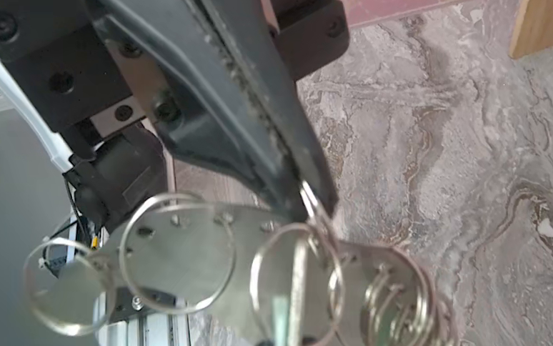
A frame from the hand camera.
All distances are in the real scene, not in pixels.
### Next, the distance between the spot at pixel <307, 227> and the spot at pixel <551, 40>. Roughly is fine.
725 millimeters

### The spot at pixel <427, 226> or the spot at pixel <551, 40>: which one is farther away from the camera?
The spot at pixel <551, 40>

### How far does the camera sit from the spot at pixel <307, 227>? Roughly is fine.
89 millimeters

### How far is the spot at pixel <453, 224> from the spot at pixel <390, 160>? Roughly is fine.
103 millimeters

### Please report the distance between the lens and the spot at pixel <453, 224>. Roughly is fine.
542 millimeters

